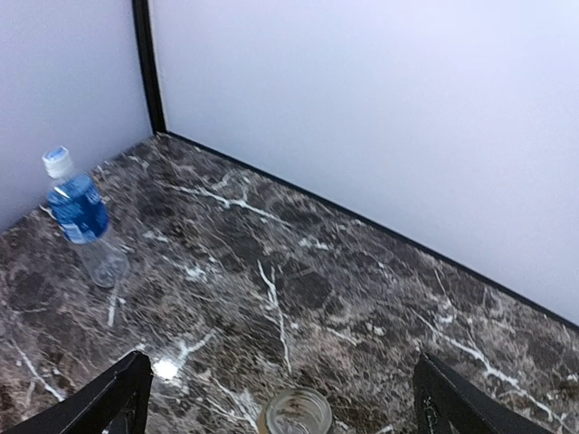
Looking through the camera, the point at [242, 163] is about 25.6in away.
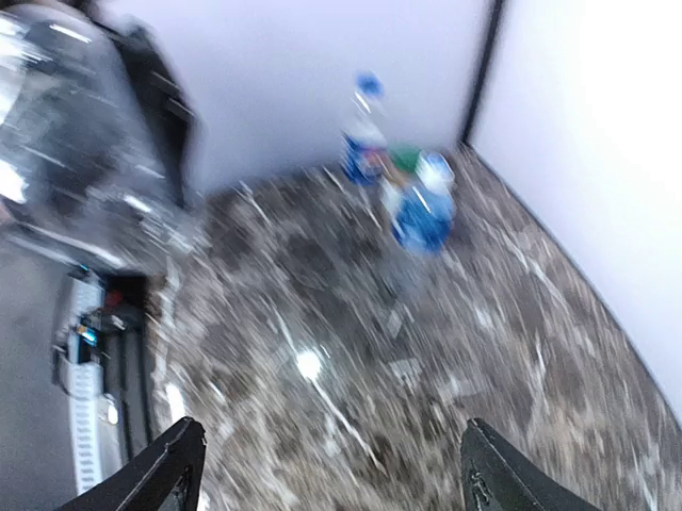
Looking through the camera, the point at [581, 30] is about 17.1in away.
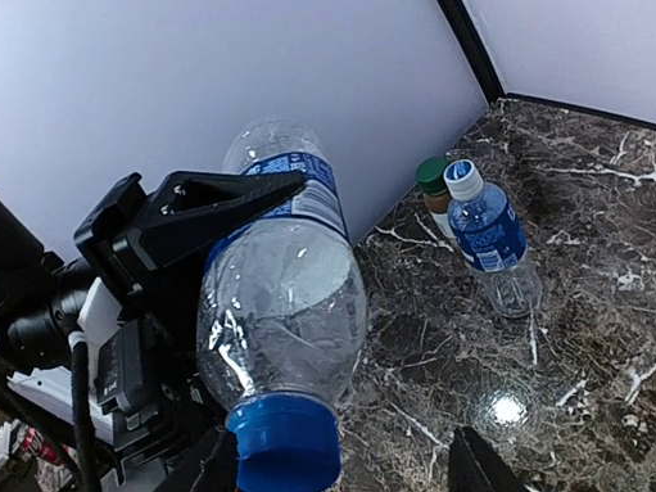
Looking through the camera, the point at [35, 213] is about 20.2in away.
